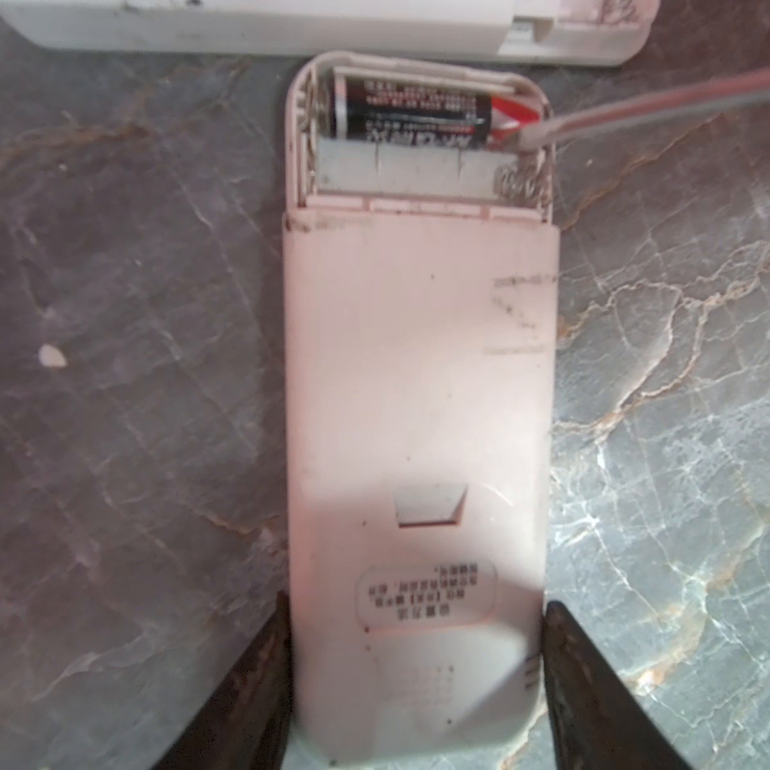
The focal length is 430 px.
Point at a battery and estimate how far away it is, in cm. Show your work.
Position in the image: (389, 110)
Edge pixels: (328, 103), (517, 129)
Size in pixels = √((517 - 328)² + (129 - 103)²) = 191 px
Real size ≈ 3.7 cm
Depth = focal length × real size / size in pixels = 430 × 3.7 / 191 = 8.3 cm
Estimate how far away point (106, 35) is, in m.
0.079
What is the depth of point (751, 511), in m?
0.118
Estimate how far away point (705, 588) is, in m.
0.118
